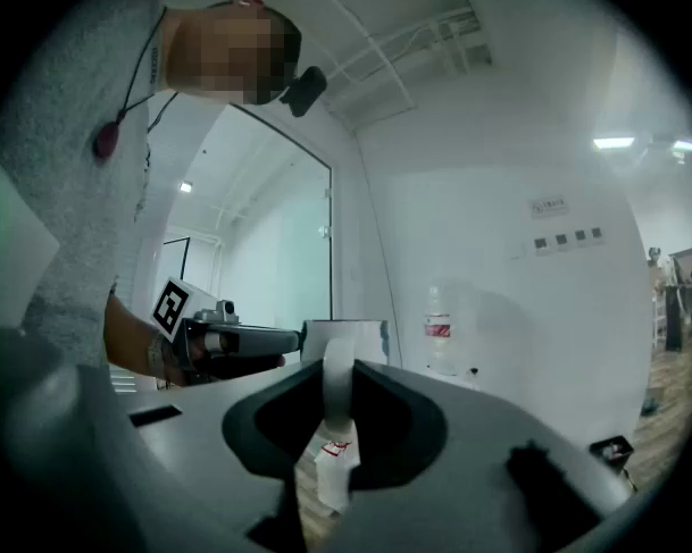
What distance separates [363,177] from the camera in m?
1.422

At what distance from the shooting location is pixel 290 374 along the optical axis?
0.085 meters

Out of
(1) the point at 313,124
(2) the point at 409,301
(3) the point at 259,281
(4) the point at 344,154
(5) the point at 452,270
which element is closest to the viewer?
(5) the point at 452,270

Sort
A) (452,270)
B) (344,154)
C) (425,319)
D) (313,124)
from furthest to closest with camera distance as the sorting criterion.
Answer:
(344,154) → (313,124) → (452,270) → (425,319)

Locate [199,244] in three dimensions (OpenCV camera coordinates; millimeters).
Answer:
(-3323, -717, 3111)

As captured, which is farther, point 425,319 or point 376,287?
point 376,287

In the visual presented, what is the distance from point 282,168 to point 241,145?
2.453 ft

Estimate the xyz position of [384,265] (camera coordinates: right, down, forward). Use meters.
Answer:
(0.270, -0.079, 1.177)

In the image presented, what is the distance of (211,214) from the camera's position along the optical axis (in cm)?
292.0

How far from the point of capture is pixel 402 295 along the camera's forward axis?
1.066m

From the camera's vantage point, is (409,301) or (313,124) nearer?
(409,301)

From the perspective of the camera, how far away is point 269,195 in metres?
2.642

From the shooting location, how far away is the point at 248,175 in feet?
7.797

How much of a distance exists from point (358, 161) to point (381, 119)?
1.964 ft

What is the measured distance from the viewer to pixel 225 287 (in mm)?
3248

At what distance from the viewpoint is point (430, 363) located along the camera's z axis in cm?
76.6

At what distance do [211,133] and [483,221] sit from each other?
3406mm

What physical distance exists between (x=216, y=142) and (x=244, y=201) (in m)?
1.243

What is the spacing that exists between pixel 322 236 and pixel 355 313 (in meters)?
0.587

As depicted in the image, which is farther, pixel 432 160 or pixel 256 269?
pixel 256 269

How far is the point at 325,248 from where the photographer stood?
115.0 cm

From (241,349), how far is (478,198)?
128.0 centimetres

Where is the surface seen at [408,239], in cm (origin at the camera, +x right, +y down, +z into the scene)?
(42.1, -25.1, 110.2)
